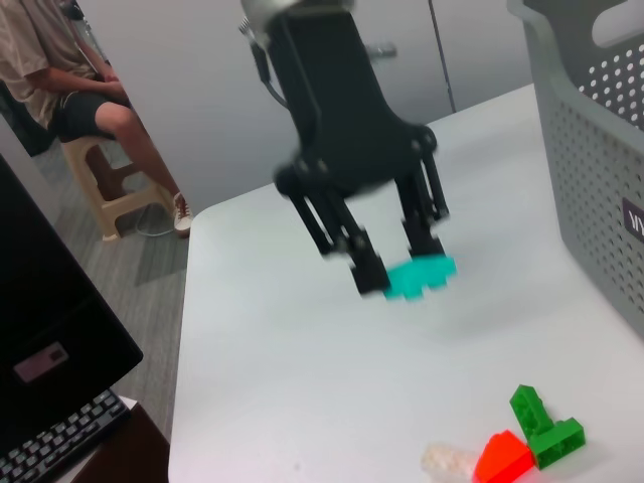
**How far away from the viewer does pixel 609,282 sit?
a) 261 millimeters b) 113 millimeters c) 396 millimeters d) 172 millimeters**
c) 396 millimeters

**For pixel 398,56 and pixel 305,78, which is farther from the camera?
a) pixel 305,78 b) pixel 398,56**
b) pixel 398,56

**Could you estimate how far pixel 441,302 is from the camera?
a) 477 millimeters b) 737 millimeters c) 1764 millimeters d) 1140 millimeters**
a) 477 millimeters

**Identify whichever of pixel 397,199 and pixel 343,150 lies farther from the camera.
a) pixel 397,199 b) pixel 343,150**
a) pixel 397,199

**Pixel 105,88 closer than 1000 millimeters to the lens?
a) Yes b) No**
b) No

